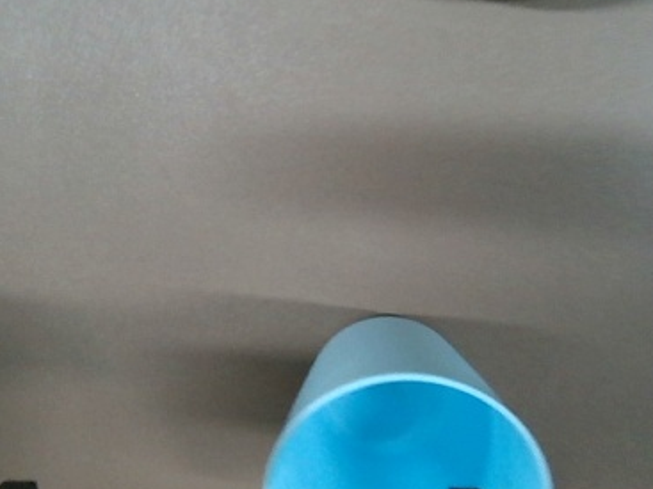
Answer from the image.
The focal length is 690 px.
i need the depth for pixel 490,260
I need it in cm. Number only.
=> 25.3
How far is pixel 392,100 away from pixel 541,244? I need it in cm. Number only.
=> 7.4
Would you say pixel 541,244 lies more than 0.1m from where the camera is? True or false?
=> True.
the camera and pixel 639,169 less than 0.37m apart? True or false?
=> True.
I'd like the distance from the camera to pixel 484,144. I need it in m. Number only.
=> 0.245
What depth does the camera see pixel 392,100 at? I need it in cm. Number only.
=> 24.2
